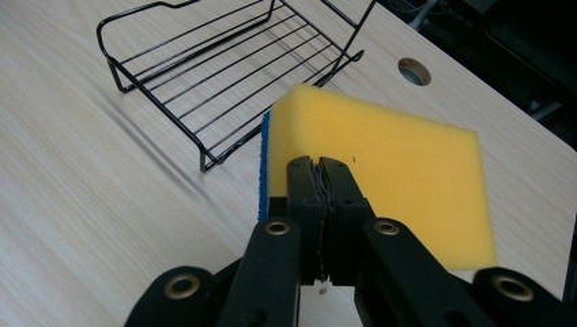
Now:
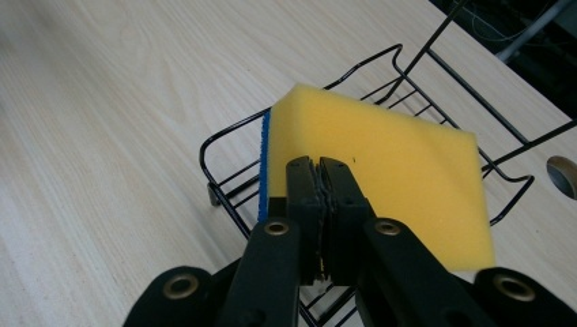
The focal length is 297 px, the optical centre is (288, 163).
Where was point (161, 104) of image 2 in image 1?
[67, 25]
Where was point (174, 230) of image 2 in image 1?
[88, 112]
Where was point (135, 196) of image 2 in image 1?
[50, 90]
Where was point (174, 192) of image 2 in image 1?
[86, 87]
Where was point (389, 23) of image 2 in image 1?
out of view
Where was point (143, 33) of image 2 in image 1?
out of view
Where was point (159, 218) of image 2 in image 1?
[74, 104]
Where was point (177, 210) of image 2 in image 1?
[90, 99]
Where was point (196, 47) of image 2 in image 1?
out of view
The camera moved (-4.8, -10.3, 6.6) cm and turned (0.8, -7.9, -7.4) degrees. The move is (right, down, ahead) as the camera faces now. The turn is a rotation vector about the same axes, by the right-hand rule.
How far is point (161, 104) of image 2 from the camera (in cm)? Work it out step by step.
Match in image 1: (67, 25)
Lens distortion: small
Corrected for the turn = (67, 25) rotated by (-0.8, 7.9, 7.4) degrees = (143, 19)
Shift in y = 19 - 104 = -85 px
Pixels from centre = 19 - 163 = -144 px
Depth = (focal length * move down - pixels from centre * move ahead) / shift = (297 * (-10.3) - (-144) * 6.6) / (-85) = (-3059.1 - (-950.4)) / (-85) = -2108.7 / (-85) = 24.8 cm
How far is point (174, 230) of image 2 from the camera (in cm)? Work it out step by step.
Match in image 1: (88, 112)
Lens distortion: small
Corrected for the turn = (88, 112) rotated by (-0.8, 7.9, 7.4) degrees = (150, 99)
Shift in y = 99 - 230 = -131 px
Pixels from centre = 99 - 163 = -64 px
Depth = (focal length * move down - pixels from centre * move ahead) / shift = (297 * (-10.3) - (-64) * 6.6) / (-131) = (-3059.1 - (-422.4)) / (-131) = -2636.7 / (-131) = 20.1 cm
